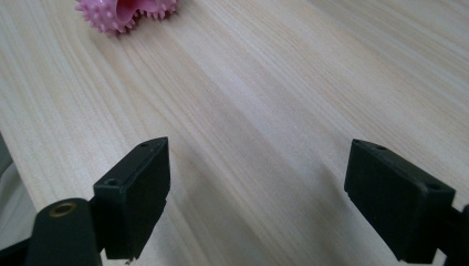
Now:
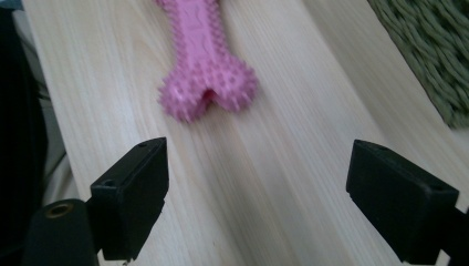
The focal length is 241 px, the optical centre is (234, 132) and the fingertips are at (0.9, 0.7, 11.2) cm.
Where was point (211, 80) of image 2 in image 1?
out of view
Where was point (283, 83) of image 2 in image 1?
out of view
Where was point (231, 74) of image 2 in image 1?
out of view
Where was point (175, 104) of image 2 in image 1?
[96, 12]
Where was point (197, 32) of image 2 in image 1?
out of view
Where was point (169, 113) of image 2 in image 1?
[93, 24]
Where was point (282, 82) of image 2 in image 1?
out of view
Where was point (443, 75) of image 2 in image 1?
out of view
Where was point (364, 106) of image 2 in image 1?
out of view
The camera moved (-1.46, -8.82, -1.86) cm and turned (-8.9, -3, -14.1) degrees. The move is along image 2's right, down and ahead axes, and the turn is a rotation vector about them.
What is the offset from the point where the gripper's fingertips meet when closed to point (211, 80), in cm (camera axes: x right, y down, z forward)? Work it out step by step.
Match in image 1: out of view, so can't triangulate
Depth ≈ 13.8 cm
Right of the camera = (x − centre x) × depth / focal length = (211 − 234) × 13.8 / 241 = -1.3 cm
Down from the camera = (y − centre y) × depth / focal length = (80 − 132) × 13.8 / 241 = -3.0 cm
Offset = (right, down, depth) − fingertips = (-1.3, -3.0, 13.8) − (0.9, 0.7, 11.2) = (-2.2, -3.7, 2.6) cm
Would the fingertips close on that exact spot? no
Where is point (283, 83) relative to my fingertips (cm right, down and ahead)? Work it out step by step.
Match in image 1: out of view, so can't triangulate
Depth ≈ 16.4 cm
Right of the camera = (x − centre x) × depth / focal length = (283 − 234) × 16.4 / 241 = 3.3 cm
Down from the camera = (y − centre y) × depth / focal length = (83 − 132) × 16.4 / 241 = -3.3 cm
Offset = (right, down, depth) − fingertips = (3.3, -3.3, 16.4) − (0.9, 0.7, 11.2) = (2.4, -4.0, 5.2) cm
Would the fingertips close on that exact spot? no
